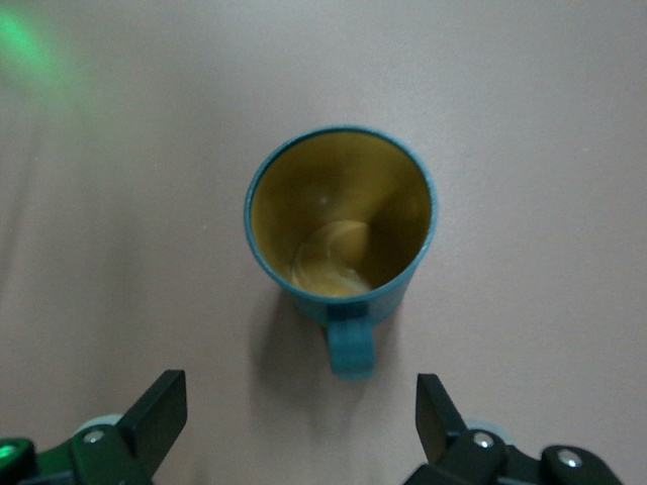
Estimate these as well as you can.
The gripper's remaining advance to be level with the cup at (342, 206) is 8.8 cm.
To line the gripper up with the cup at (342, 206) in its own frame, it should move 2.0 cm right and 8.0 cm up.
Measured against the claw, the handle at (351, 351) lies right.
